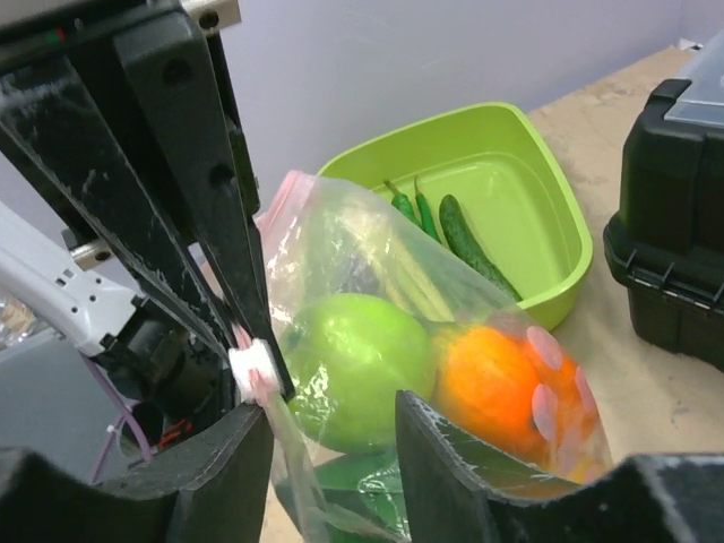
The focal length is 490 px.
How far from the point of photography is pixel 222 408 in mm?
541

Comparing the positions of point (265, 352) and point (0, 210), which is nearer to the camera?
point (265, 352)

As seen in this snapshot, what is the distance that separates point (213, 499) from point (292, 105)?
2.174 feet

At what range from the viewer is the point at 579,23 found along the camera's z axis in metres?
0.692

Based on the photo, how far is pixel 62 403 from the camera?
0.653 meters

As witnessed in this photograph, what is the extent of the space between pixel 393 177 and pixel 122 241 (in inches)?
23.18

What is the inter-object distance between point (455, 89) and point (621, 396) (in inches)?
19.07

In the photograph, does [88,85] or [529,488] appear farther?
[88,85]

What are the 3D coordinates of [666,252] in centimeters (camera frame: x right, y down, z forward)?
(20.0, -1.2, 33.0)

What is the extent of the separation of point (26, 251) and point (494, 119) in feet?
1.761

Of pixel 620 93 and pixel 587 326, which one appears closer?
pixel 587 326

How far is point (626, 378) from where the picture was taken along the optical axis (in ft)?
1.346

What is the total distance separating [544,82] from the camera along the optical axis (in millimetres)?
735

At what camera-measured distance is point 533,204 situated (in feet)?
1.902

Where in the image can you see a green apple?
(348, 350)

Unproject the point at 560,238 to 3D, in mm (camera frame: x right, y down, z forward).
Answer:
(200, -34, 504)

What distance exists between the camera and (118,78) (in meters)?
0.126

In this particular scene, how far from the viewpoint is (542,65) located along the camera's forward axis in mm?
718
